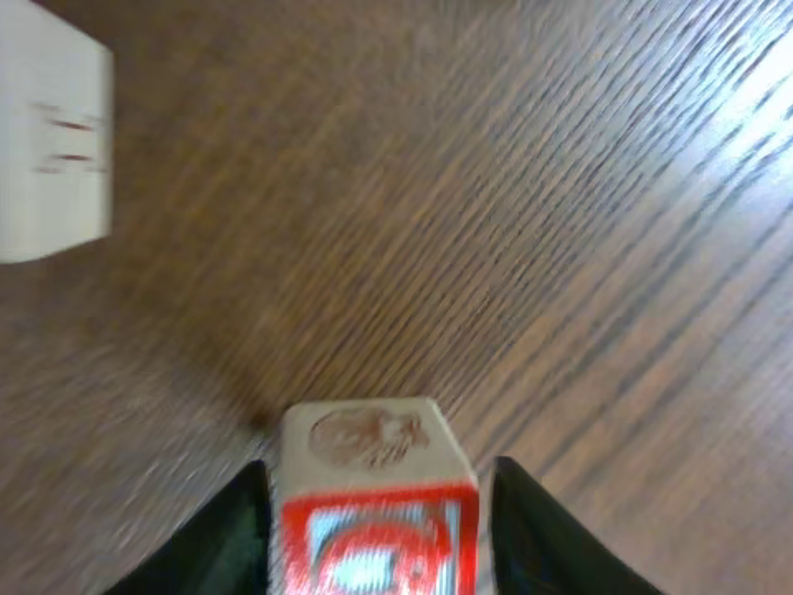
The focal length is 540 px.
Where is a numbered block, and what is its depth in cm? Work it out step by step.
Location: (377, 488)
Endpoints: (278, 496), (478, 496)
Span in the image = 478 - 278 = 200 px
True span ≈ 3.0 cm
Distance from the camera = focal length × true span / span in the image = 540 × 3.0 / 200 = 8.1 cm
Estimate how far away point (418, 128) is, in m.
0.098
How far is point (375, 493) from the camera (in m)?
0.079
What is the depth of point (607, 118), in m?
0.102
